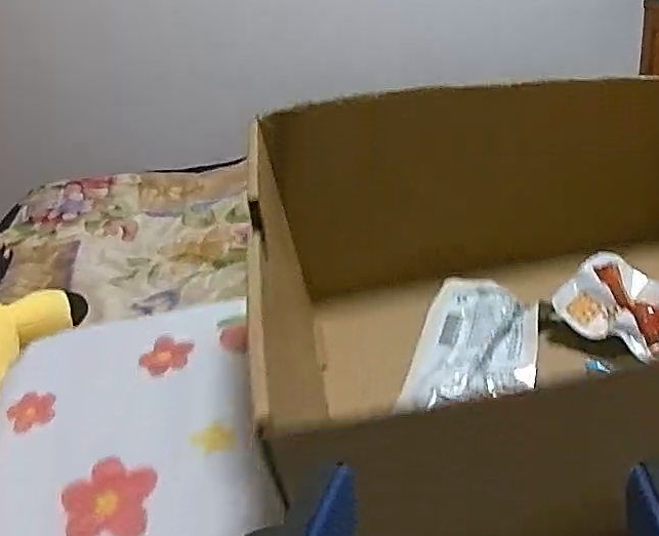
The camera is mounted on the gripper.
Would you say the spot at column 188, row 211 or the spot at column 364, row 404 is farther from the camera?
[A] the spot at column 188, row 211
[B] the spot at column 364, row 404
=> [A] the spot at column 188, row 211
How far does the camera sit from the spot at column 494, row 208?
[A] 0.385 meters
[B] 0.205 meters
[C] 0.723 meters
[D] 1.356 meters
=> [A] 0.385 meters
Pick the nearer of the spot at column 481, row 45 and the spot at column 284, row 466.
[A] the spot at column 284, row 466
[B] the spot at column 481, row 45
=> [A] the spot at column 284, row 466
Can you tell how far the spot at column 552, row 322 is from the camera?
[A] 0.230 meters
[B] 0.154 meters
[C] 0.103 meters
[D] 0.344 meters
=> [D] 0.344 meters
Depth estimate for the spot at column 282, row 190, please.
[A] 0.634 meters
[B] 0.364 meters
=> [B] 0.364 meters
